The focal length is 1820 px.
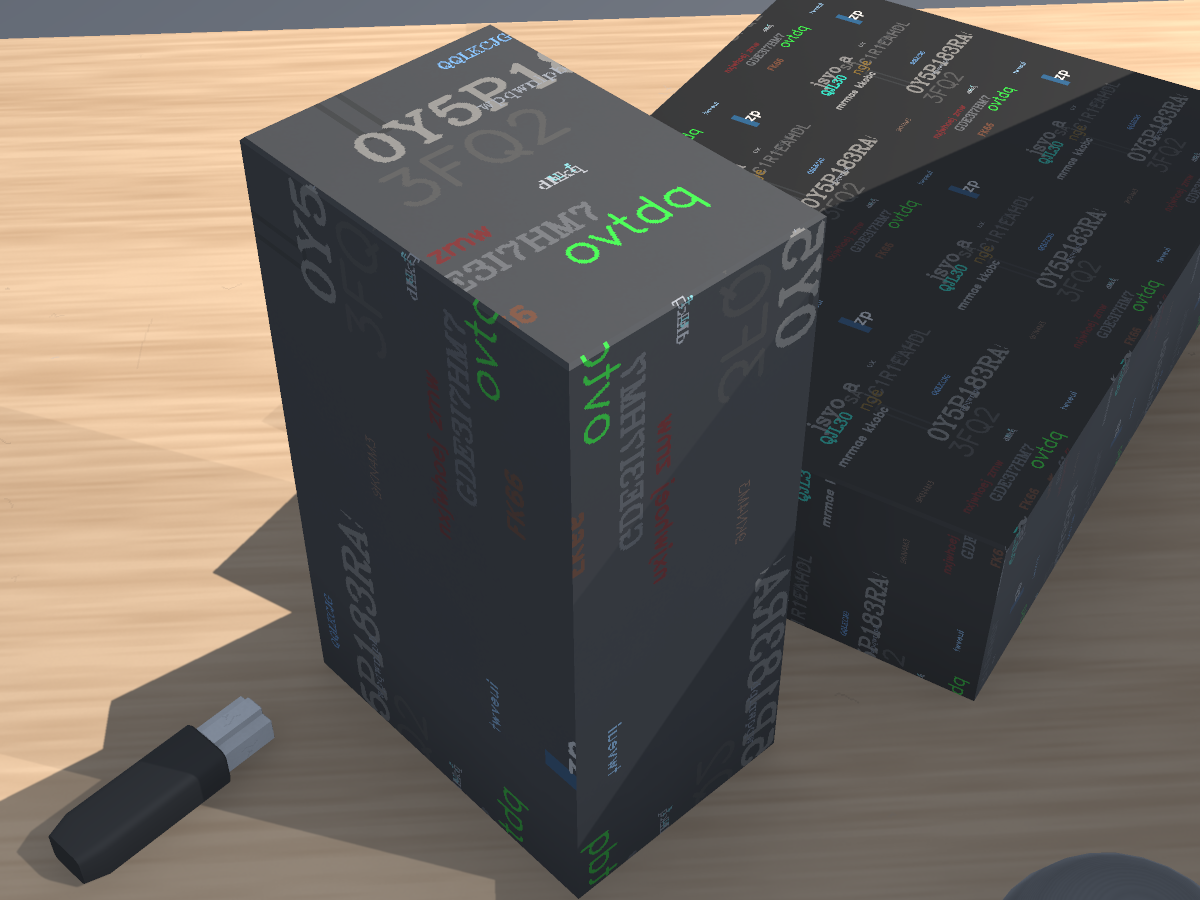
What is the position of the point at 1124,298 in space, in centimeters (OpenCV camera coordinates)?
(14.2, -4.1, 49.1)

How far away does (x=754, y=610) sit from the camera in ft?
1.329

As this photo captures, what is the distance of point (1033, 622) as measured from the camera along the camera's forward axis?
480mm

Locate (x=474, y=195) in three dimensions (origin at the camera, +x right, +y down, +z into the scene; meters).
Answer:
(-0.024, -0.048, 0.346)

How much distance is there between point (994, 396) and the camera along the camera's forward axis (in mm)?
462

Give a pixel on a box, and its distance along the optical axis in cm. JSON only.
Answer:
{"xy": [541, 433], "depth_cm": 32.7}

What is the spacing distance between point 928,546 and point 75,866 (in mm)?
213

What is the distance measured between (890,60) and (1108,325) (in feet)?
0.463

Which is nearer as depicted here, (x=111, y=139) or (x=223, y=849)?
(x=223, y=849)

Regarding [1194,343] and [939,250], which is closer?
[939,250]

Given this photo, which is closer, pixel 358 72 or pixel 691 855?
pixel 691 855

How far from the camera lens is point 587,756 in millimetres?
385

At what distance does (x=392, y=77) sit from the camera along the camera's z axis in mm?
377

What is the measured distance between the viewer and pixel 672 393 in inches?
13.22

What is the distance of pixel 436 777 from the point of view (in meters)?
0.444

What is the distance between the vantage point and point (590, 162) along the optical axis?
13.94 inches

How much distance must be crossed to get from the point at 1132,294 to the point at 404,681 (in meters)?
0.222

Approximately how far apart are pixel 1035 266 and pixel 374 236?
9.06 inches
